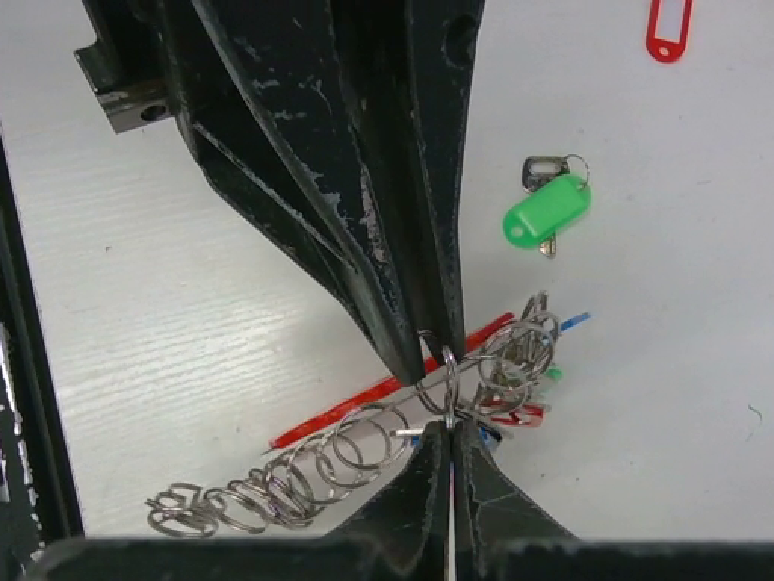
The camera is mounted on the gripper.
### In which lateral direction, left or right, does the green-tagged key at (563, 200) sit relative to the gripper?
right

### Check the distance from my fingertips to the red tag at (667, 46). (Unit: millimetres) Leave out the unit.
279

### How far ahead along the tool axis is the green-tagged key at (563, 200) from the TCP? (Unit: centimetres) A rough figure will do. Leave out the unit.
16

